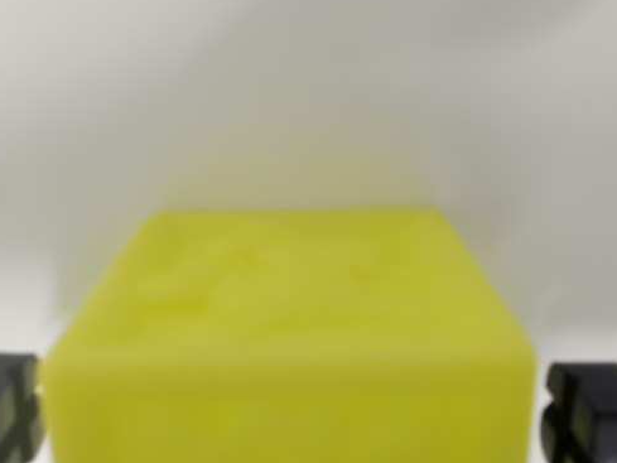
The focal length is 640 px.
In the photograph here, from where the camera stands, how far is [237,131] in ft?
0.385

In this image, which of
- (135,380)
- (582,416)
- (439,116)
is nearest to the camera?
(135,380)

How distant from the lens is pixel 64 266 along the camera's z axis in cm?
12.6

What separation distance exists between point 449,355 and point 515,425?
0.47 inches

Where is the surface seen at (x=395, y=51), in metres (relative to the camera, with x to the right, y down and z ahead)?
(0.015, -0.032, 0.113)

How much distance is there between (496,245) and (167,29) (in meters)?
0.073

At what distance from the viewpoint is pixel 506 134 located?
0.386 feet

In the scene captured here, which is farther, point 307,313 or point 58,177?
point 58,177

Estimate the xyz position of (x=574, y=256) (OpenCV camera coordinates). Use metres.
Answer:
(0.052, 0.005, 0.125)

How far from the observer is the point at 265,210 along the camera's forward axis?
0.400ft

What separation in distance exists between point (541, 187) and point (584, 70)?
0.022 m

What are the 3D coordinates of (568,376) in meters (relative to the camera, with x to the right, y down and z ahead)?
(0.041, 0.023, 0.103)

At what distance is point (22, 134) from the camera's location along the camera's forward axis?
11.7 centimetres

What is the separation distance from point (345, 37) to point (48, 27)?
52 mm

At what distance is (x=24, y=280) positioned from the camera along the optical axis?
0.126 metres

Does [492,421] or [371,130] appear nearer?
[492,421]

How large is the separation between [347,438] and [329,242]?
3.4 cm

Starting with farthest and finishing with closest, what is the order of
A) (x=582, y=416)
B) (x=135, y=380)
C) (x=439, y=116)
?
(x=439, y=116) > (x=582, y=416) > (x=135, y=380)

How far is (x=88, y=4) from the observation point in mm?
110

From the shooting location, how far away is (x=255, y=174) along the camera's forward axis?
0.120m

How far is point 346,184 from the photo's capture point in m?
0.121

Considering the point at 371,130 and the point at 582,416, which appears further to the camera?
the point at 371,130

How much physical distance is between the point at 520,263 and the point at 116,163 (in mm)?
80
